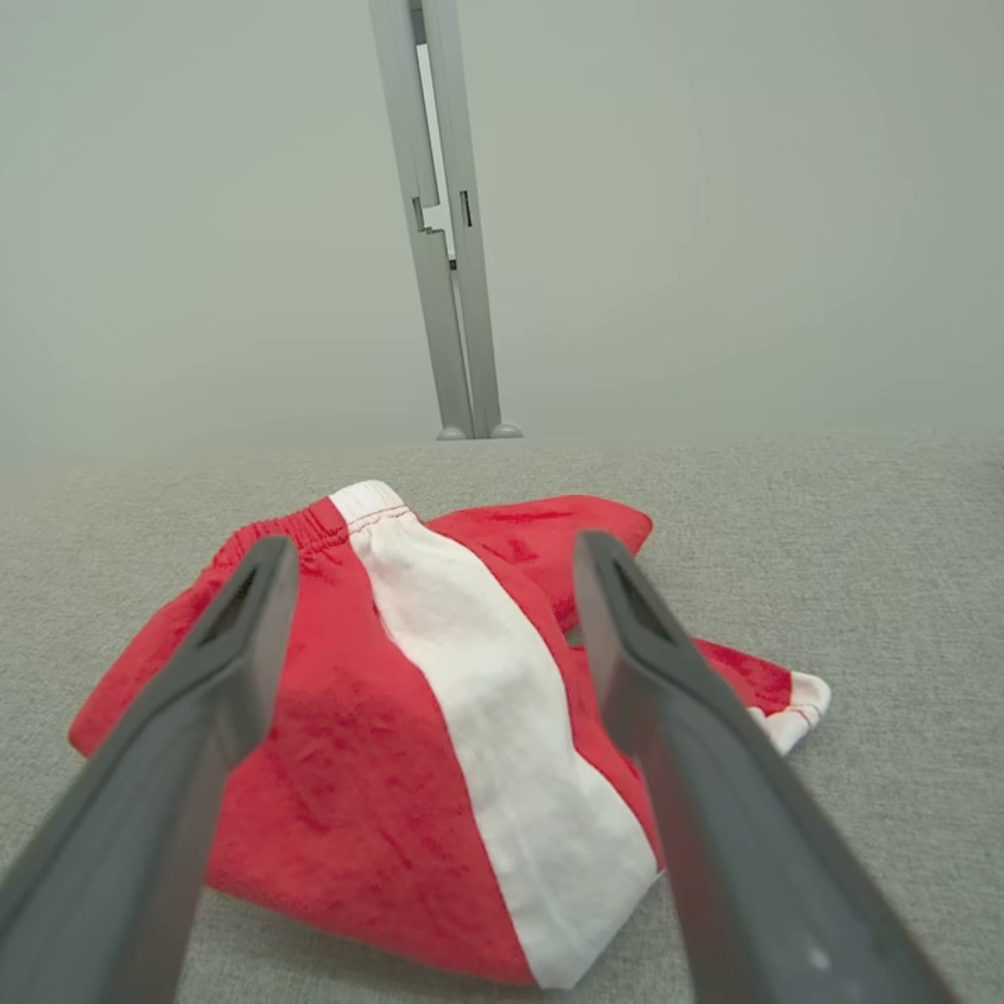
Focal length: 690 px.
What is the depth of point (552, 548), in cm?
25.9
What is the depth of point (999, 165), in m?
0.573
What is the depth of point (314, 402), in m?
0.879
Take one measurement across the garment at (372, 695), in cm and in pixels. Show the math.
Actual size ≈ 12.5 cm
Endpoints: (355, 939), (388, 487)
Size in the image = √((388 − 355)² + (939 − 487)²) = 453 px
